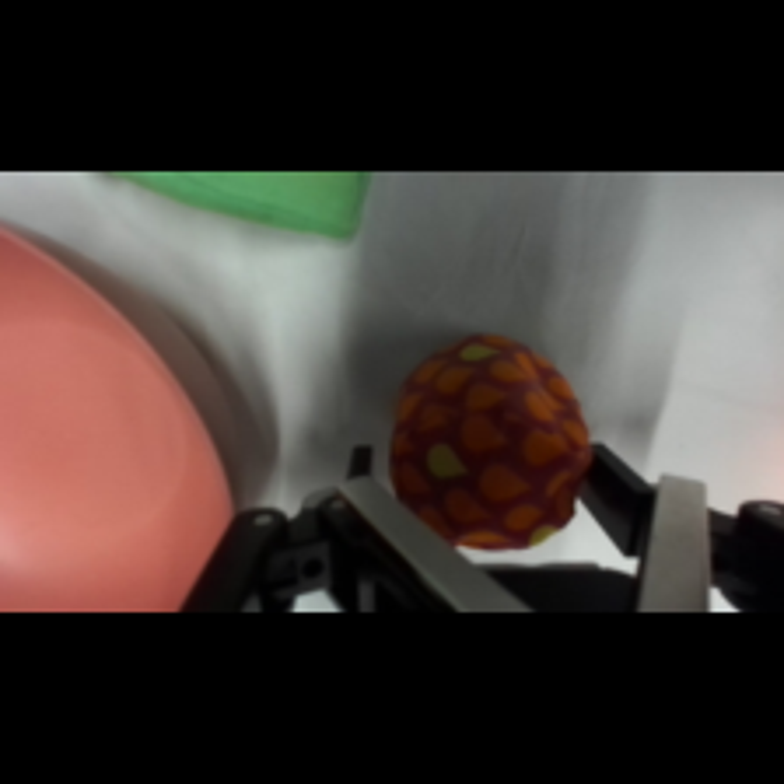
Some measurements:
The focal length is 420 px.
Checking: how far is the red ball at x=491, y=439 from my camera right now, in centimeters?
12.1 centimeters
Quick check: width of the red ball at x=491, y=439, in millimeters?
58 millimeters
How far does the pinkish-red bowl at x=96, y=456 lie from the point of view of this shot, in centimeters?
17.2 centimeters
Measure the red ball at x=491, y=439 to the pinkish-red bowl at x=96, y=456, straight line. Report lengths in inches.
6.2 inches
